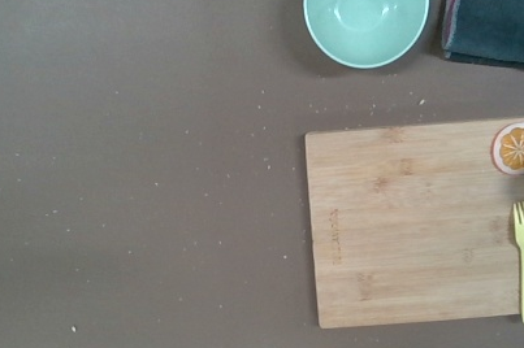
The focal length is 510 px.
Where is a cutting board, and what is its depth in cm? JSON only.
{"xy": [451, 221], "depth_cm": 57.4}
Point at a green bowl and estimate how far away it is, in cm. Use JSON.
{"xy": [366, 1], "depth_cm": 51.7}
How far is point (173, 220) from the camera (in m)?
0.59
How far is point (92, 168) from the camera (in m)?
0.58
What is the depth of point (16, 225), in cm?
59.5
